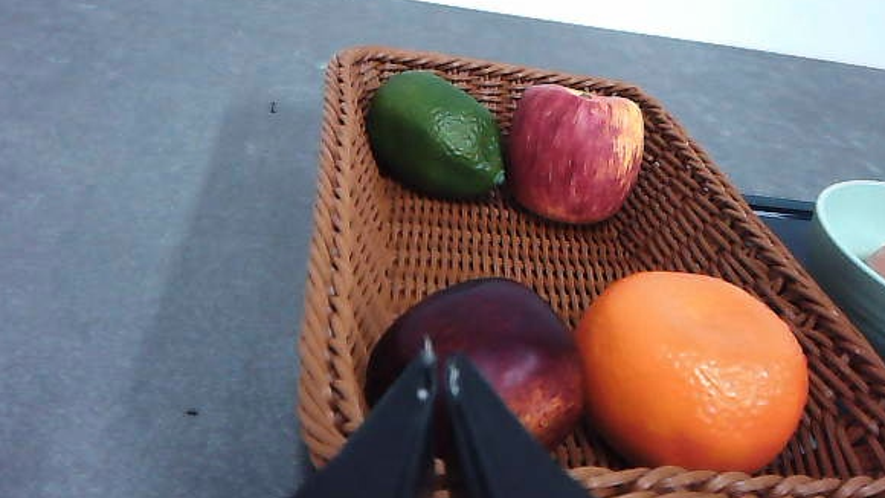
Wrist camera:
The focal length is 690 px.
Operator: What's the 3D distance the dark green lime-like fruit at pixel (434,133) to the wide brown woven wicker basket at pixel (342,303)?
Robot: approximately 15.2 cm
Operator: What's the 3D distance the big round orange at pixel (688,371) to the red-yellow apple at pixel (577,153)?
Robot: approximately 14.6 cm
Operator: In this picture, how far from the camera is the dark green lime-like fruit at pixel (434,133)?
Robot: approximately 34.8 cm
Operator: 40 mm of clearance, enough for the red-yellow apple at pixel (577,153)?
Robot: no
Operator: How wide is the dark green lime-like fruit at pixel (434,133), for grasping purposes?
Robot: approximately 8.1 cm
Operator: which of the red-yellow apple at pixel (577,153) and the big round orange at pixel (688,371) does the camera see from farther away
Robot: the red-yellow apple
